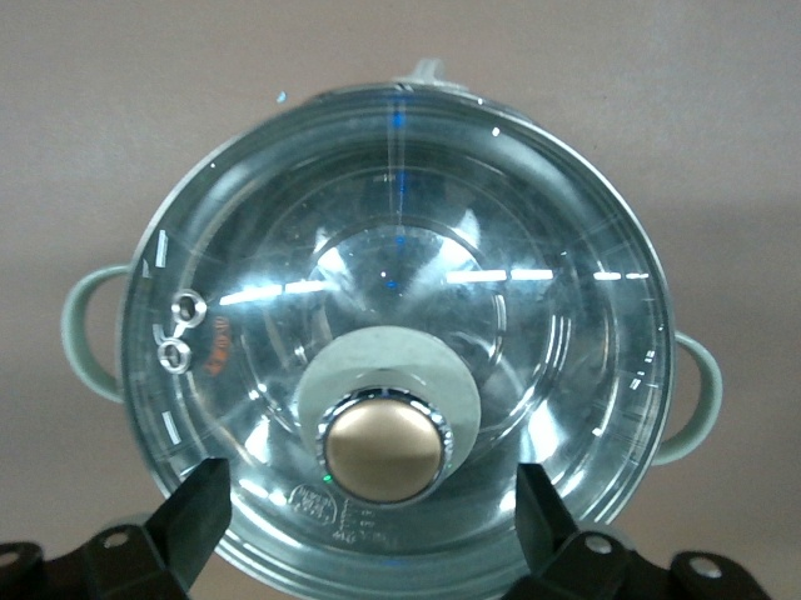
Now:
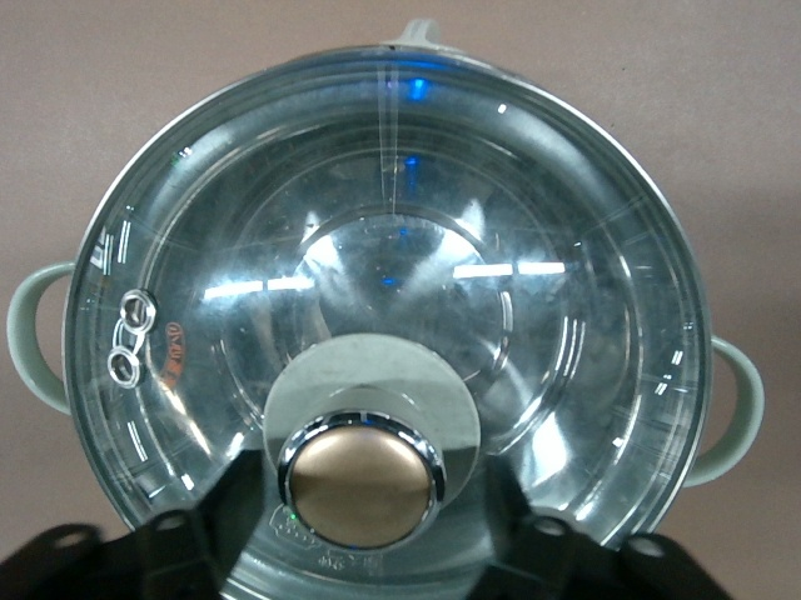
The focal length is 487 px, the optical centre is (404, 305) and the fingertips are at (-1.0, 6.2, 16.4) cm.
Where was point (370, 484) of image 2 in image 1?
[392, 448]
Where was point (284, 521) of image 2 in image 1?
[302, 500]
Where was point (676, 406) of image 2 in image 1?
[646, 400]
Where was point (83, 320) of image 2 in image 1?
[135, 316]
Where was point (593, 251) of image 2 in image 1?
[576, 259]
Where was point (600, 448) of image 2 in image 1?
[580, 436]
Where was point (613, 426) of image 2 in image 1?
[593, 418]
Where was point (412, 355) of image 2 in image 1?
[424, 344]
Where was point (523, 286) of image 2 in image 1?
[517, 287]
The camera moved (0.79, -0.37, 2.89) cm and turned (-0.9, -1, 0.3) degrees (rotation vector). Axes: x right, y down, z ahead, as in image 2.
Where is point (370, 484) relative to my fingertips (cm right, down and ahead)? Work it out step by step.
Same point in image 1: (392, 448)
Lens distortion: small
Without the rotation = (392, 448) rotated by (0.9, 1, -0.3) degrees = (401, 440)
Shift in y = 440 - 484 = -44 px
Pixels from centre = 440 - 305 = 135 px
Depth = (focal length · move down - pixels from centre · move ahead) / shift = (487 · (-0.37) - 135 · 2.89) / (-44) = (-180.19 - 390.15) / (-44) = -570.34 / (-44) = 13.0 cm
Right of the camera = (x - centre x) · depth / focal length = (370 - 404) · 13.0 / 487 = -0.9 cm
Down from the camera = (y - centre y) · depth / focal length = (484 - 305) · 13.0 / 487 = 4.8 cm
From the fingertips = (right, down, depth) - fingertips = (-0.9, 4.8, 13.0) - (-1.0, 6.2, 16.4) = (0.1, -1.4, -3.4) cm
Would the fingertips close on that exact spot? maybe
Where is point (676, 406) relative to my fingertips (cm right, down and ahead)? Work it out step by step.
Same point in image 1: (646, 400)
Lens distortion: small
Without the rotation = (646, 400) rotated by (0.9, 1, -0.3) degrees = (656, 392)
Shift in x = 656 - 676 = -20 px
Pixels from centre = 656 - 404 = 252 px
Depth = (focal length · move right - pixels from centre · move ahead) / shift = (487 · 0.79 - 252 · 2.89) / (-20) = (384.73 - 728.28) / (-20) = -343.55 / (-20) = 17.2 cm
Right of the camera ≈ 9.8 cm
Down from the camera ≈ 3.6 cm
From the fingertips = (right, down, depth) - fingertips = (9.8, 3.6, 17.2) - (-1.0, 6.2, 16.4) = (10.8, -2.6, 0.8) cm
Would the fingertips close on that exact spot? no
